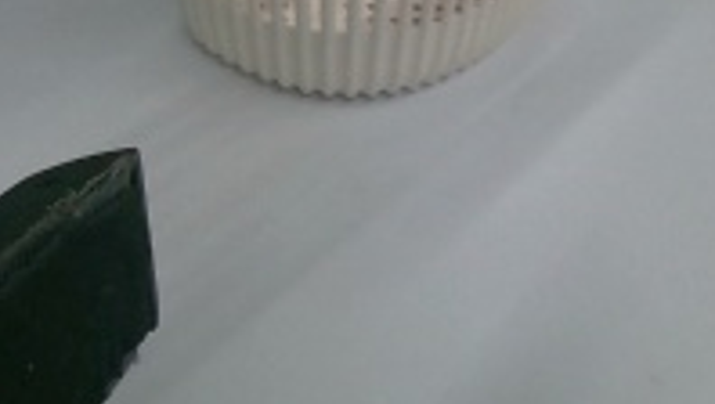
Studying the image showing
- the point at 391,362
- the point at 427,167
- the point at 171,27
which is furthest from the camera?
the point at 171,27

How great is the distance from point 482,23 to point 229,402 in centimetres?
14.5

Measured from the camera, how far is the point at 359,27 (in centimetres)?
24.0

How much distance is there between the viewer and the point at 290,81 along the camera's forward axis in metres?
0.265

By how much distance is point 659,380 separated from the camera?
0.681 ft

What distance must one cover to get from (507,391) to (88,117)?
0.157 meters

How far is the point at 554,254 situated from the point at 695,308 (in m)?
0.044

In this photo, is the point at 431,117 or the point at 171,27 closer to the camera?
the point at 431,117

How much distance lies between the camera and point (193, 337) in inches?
8.47

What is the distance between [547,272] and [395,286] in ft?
0.148

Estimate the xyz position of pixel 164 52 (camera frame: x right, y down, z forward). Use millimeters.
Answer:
(-67, -54, 284)

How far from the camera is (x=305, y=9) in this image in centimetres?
23.7

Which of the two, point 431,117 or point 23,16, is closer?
point 431,117

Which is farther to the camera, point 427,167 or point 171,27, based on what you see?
point 171,27

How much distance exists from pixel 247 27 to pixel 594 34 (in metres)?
0.138

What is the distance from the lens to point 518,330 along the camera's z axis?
217mm

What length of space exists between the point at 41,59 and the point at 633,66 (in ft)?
0.699

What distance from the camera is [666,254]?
23.3 centimetres

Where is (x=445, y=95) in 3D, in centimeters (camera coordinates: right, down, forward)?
(3.2, -3.8, 27.5)

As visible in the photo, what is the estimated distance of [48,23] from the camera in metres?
0.291

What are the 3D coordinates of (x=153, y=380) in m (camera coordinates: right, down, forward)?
(-0.049, 0.044, 0.208)

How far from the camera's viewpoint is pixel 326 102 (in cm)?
27.1

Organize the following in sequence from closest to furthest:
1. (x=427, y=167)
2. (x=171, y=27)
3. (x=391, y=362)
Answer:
(x=391, y=362), (x=427, y=167), (x=171, y=27)
